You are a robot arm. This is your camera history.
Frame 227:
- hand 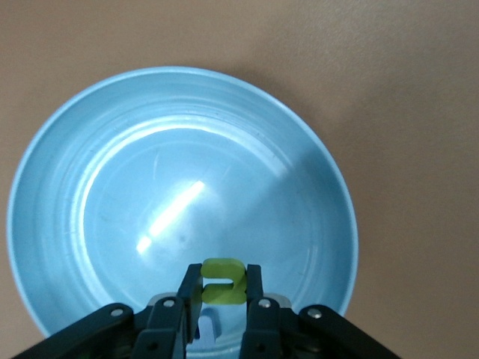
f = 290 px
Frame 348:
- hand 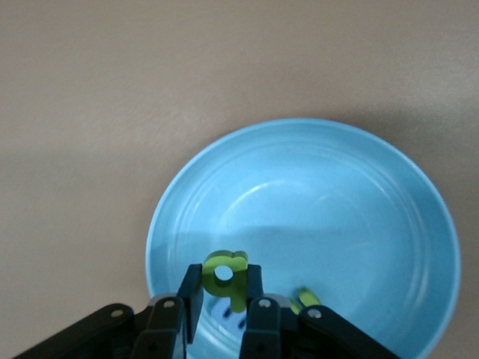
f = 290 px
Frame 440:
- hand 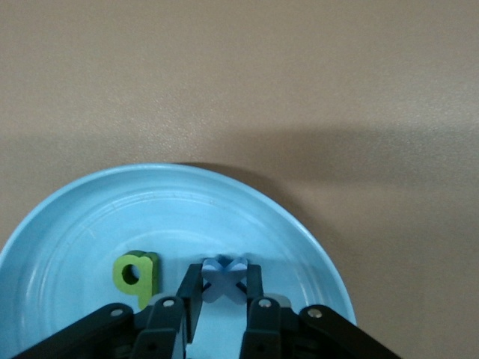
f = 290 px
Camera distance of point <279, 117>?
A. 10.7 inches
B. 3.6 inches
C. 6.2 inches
C

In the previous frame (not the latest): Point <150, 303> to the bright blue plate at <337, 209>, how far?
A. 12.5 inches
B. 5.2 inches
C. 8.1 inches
B

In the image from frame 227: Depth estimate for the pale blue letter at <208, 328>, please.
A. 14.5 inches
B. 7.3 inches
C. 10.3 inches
B

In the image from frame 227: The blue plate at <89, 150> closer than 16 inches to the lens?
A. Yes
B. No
A

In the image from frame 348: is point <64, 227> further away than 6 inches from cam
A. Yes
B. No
A

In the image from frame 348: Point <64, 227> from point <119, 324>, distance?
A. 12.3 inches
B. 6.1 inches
B

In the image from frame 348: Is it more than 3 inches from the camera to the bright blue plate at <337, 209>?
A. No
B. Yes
B

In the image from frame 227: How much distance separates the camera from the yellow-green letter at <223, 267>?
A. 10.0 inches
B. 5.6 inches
B

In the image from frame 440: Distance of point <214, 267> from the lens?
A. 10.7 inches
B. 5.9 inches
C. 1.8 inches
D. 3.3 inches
B

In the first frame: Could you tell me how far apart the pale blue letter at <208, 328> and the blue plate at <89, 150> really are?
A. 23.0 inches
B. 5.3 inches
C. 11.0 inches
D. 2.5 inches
B

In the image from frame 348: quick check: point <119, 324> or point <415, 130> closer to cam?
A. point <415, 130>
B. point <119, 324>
B

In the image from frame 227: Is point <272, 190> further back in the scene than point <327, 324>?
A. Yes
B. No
A

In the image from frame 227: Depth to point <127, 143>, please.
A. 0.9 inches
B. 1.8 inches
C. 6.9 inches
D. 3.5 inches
C

